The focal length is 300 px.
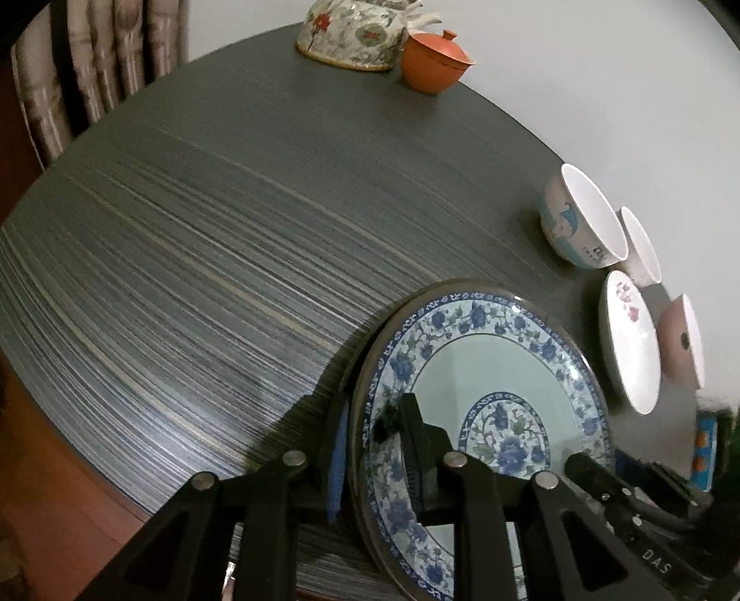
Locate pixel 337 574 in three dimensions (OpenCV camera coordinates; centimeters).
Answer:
(-1.8, 14.6, 11.1)

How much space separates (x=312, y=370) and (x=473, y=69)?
18.66 inches

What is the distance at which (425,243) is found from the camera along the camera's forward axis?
208mm

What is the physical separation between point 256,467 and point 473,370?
129 mm

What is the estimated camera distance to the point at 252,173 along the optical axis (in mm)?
183

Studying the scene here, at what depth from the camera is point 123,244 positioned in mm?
136

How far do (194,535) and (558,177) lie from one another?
0.325m

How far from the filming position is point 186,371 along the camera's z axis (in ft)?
0.424

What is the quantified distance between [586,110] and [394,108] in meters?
0.320

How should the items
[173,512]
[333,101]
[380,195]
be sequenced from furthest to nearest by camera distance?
[333,101], [380,195], [173,512]

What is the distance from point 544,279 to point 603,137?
33.2cm

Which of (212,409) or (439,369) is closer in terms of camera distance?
(212,409)

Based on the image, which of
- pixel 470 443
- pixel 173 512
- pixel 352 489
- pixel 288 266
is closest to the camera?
pixel 173 512

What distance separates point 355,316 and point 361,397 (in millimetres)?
62

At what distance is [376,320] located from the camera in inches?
6.85

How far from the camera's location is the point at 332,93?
24.7 cm

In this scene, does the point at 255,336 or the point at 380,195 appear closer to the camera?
the point at 255,336

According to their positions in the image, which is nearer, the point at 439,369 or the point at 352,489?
the point at 352,489

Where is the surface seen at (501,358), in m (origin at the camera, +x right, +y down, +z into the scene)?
(0.081, 0.036, 0.173)

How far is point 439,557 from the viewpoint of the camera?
0.103 m

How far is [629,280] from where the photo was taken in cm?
27.6

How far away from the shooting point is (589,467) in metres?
0.129

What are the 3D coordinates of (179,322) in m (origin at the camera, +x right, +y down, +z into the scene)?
(-0.100, 0.010, 0.136)
